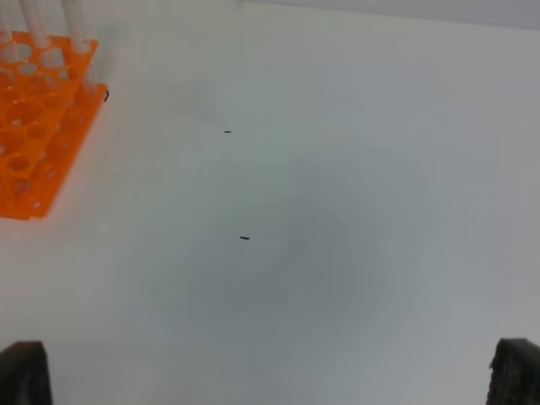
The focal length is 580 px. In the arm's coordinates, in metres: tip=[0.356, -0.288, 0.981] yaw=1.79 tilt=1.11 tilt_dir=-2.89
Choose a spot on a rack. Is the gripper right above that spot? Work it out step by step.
Rack: at (1, 135)
Going straight down, the gripper lands: below the image
Error right in the image ~ -0.196 m
Error up in the image ~ 0.284 m
Image right, in the arm's axes = (cos(yaw), sin(yaw)) = (cos(1.79), sin(1.79)) = (-0.217, 0.976)
Image up, in the arm's axes = (-sin(yaw), cos(yaw)) = (-0.976, -0.217)
Move = error right * image right + error up * image up = -0.196 * (-0.217, 0.976) + 0.284 * (-0.976, -0.217) = (-0.235, -0.253) m
Target = tip + move = (0.356, -0.288) + (-0.235, -0.253) = (0.121, -0.541) m
Length of the move = sqrt((-0.235)**2 + (-0.253)**2) = 0.345 m
Lined up (within 0.02 m)? 0.345 >= 0.02, so no
